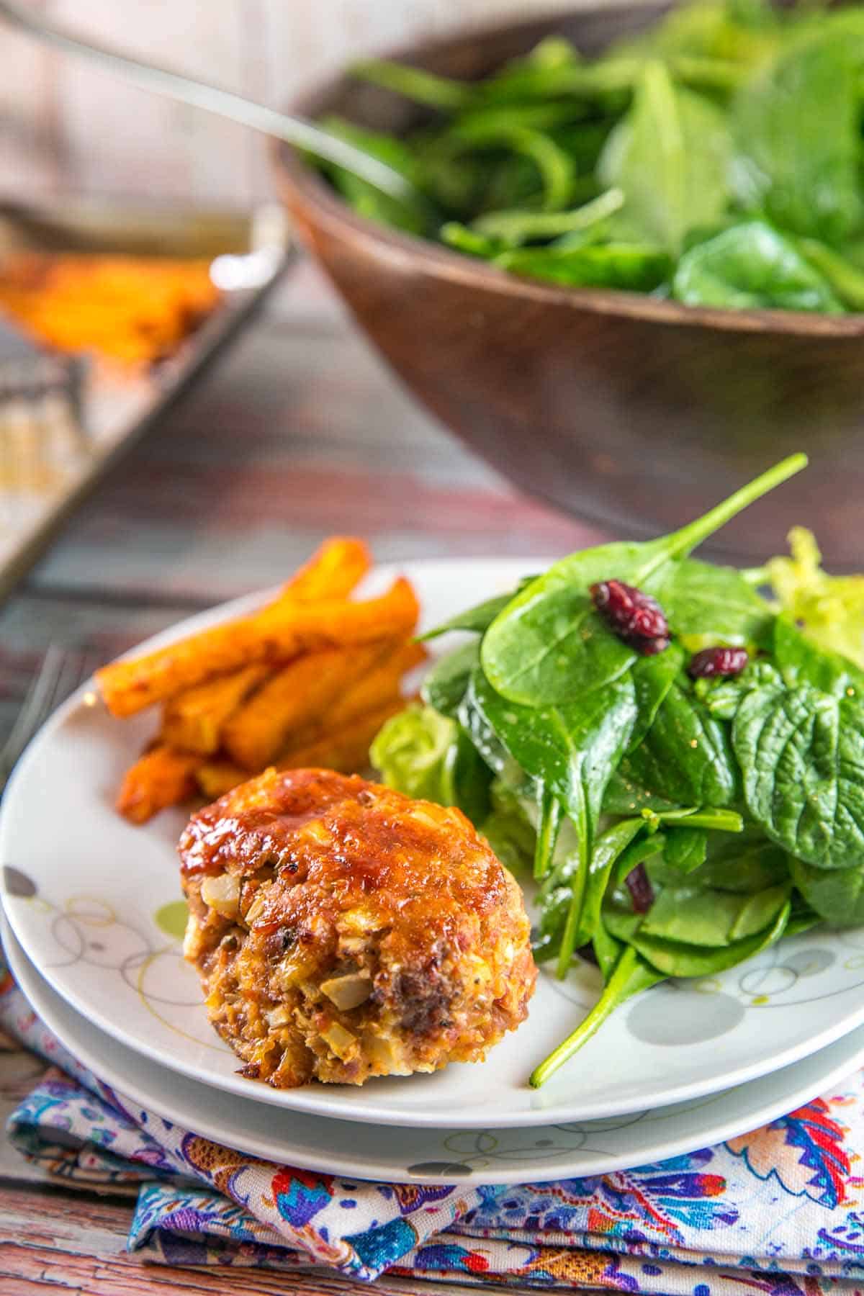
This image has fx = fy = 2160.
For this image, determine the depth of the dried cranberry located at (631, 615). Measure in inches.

It's about 19.6 inches away.

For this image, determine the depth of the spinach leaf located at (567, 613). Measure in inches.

It's about 20.0 inches away.

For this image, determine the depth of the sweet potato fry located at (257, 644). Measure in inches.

It's about 21.9 inches away.

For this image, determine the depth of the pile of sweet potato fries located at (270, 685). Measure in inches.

It's about 22.0 inches away.

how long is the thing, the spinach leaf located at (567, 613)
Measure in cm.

Looks like 9.0 centimetres.

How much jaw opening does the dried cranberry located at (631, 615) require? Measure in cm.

Maybe 1.2 centimetres.

